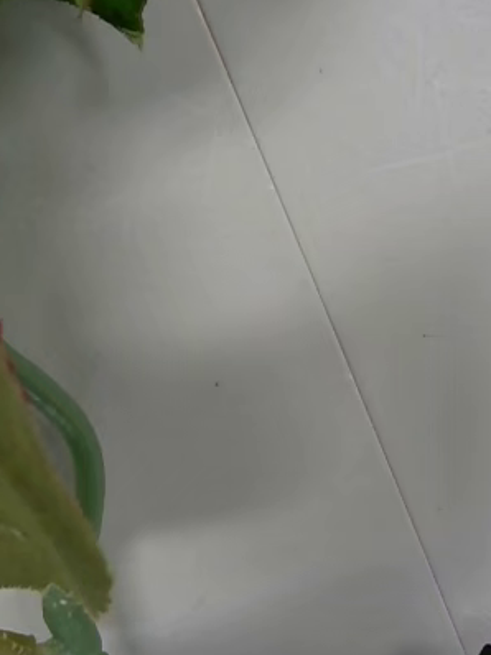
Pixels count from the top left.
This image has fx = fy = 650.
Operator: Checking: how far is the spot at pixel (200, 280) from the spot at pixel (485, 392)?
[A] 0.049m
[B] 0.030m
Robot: [A] 0.049m
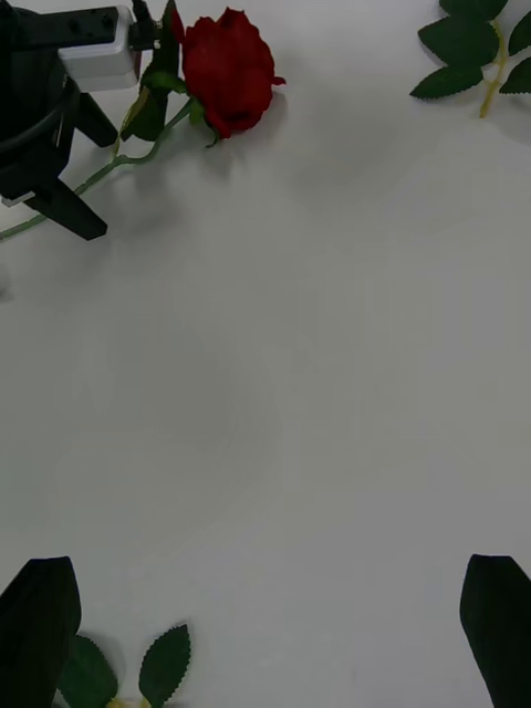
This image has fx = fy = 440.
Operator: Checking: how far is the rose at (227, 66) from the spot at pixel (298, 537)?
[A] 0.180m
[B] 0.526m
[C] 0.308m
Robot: [C] 0.308m
